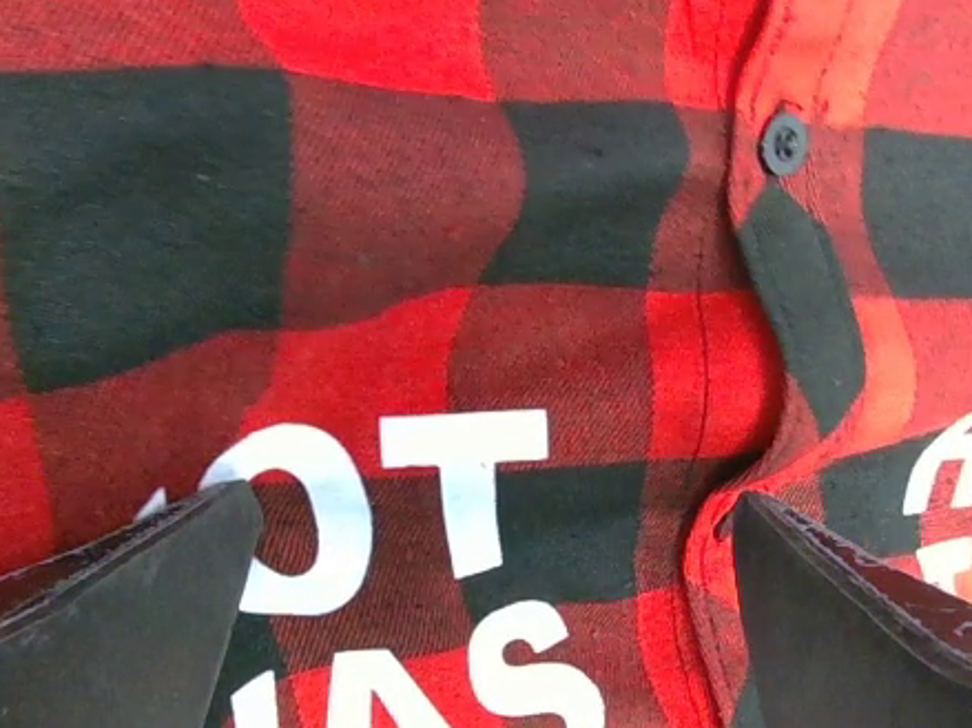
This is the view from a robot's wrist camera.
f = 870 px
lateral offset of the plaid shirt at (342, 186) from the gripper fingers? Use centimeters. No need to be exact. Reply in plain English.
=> For the plaid shirt: 2 centimeters left.
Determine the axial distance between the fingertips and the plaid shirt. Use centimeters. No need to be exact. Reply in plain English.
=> Estimated 3 centimeters.
